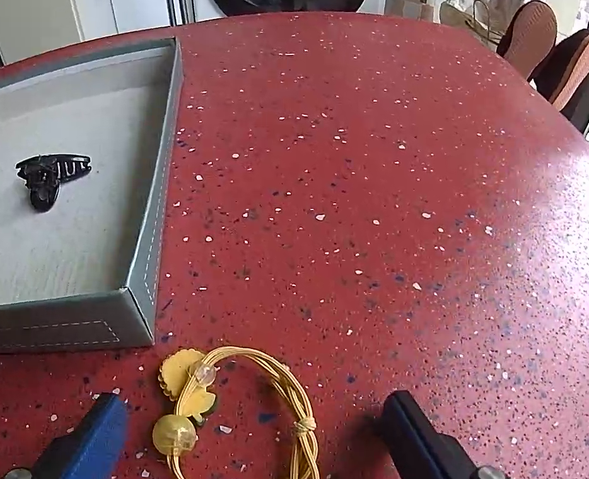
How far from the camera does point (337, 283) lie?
15.1cm

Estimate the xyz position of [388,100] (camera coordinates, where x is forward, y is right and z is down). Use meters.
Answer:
(0.252, 0.066, -0.097)

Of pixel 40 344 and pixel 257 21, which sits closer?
pixel 40 344

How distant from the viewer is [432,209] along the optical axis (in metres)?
0.18

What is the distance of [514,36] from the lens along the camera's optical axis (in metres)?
0.64

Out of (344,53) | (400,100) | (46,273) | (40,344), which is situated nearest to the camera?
(40,344)

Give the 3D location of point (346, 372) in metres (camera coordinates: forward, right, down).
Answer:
(0.127, 0.018, 0.045)

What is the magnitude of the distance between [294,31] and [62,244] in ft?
0.97

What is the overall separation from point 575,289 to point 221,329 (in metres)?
0.17

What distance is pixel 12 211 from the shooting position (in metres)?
0.17

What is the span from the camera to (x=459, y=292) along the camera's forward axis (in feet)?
0.50

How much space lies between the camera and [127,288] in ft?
0.33

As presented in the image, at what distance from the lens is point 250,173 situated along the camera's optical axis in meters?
0.19

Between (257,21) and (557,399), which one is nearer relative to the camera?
(557,399)

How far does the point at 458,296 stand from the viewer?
151 mm

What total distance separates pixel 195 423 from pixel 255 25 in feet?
1.20

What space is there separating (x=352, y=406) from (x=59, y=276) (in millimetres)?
129
